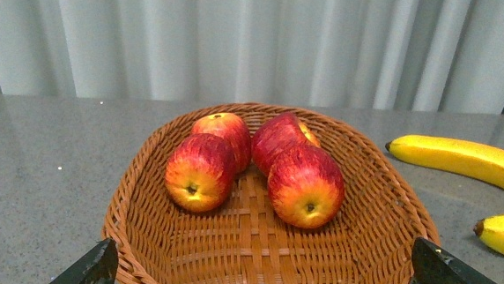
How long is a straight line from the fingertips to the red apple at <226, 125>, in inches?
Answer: 10.5 inches from the fingertips.
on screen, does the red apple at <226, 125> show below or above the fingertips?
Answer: The red apple at <226, 125> appears above the fingertips in the photo.
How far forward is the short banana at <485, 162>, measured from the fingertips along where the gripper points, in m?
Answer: Close to 0.282 meters.
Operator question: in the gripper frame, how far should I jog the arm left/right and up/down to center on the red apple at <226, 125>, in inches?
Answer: To center the red apple at <226, 125> on the tool axis, the gripper moves 0.4 inches to the left and 2.8 inches down.
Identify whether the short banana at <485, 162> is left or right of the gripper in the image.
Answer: Easy: right.
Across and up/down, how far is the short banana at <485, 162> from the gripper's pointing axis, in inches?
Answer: Move the gripper 11.6 inches to the right and 5.0 inches down.
